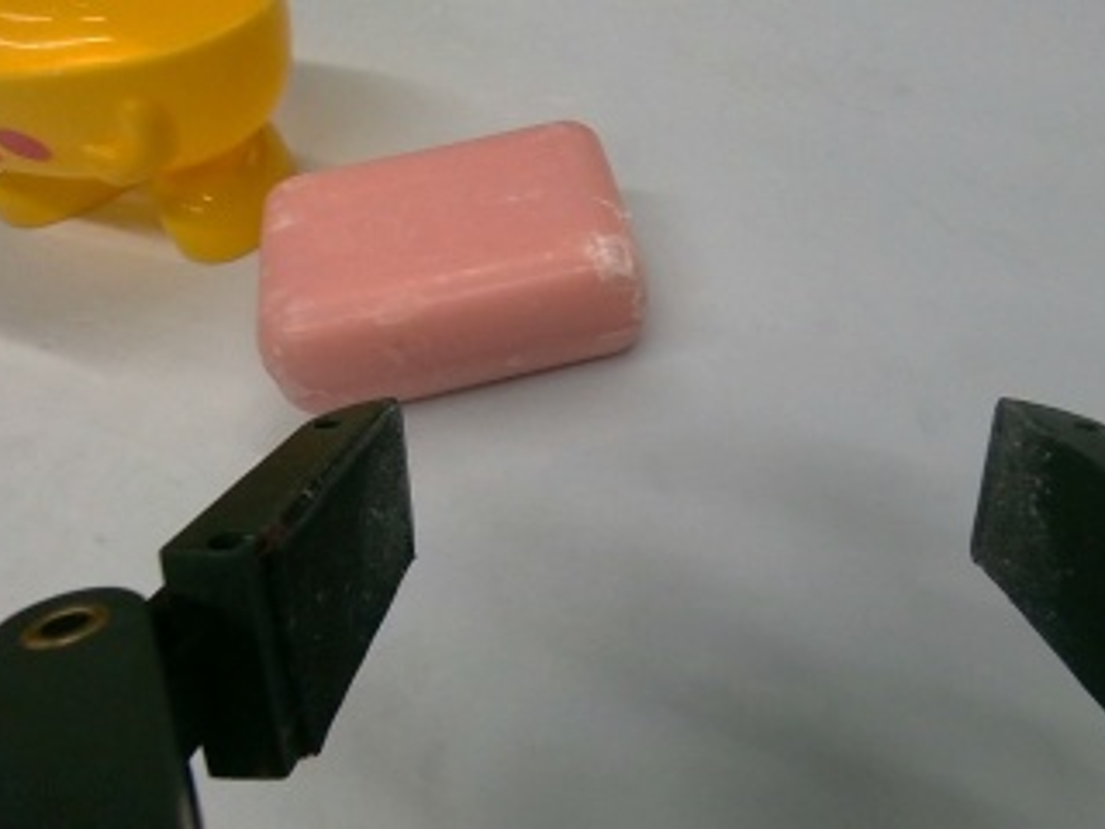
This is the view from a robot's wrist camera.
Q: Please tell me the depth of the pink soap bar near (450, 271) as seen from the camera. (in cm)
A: 14.4 cm
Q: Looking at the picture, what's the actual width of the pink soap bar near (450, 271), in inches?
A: 2.8 in
